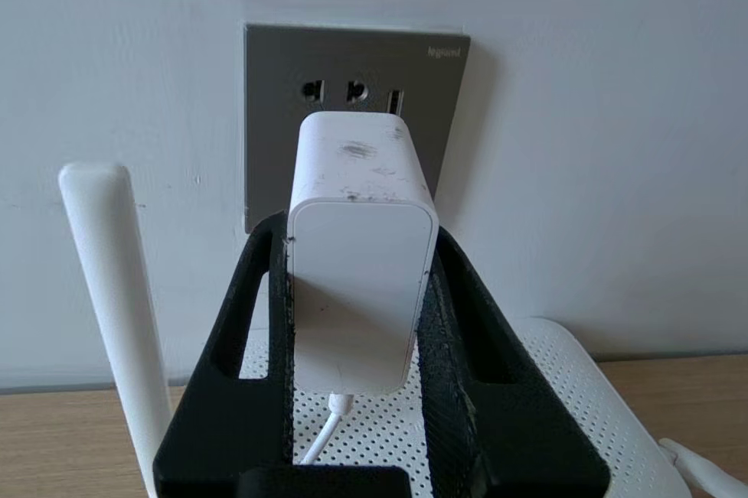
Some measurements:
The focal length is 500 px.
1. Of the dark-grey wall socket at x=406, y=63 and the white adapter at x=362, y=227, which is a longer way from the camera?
the dark-grey wall socket
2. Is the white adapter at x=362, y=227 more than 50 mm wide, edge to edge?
no
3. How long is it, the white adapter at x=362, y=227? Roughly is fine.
about 68 mm
